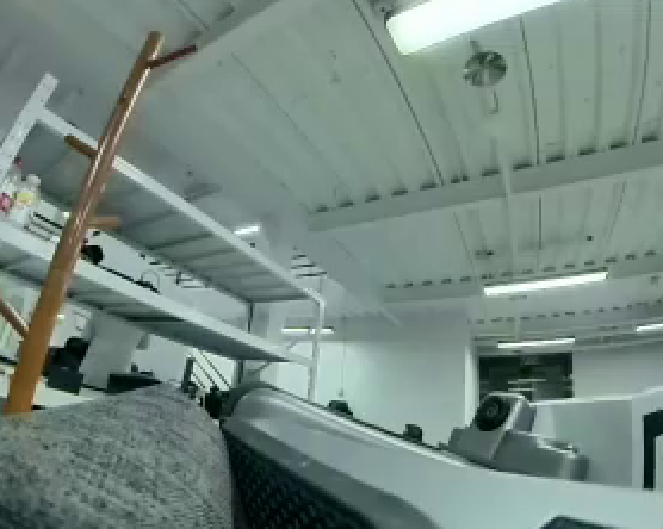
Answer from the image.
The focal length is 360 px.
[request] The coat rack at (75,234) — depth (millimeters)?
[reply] ~370 mm
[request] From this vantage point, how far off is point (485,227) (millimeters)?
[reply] ~3329 mm
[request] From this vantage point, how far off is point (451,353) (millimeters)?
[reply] ~5353 mm
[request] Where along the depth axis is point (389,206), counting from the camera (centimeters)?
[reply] ~294.2 cm
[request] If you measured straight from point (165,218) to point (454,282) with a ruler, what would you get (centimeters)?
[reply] ~378.7 cm
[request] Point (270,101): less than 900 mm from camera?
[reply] no
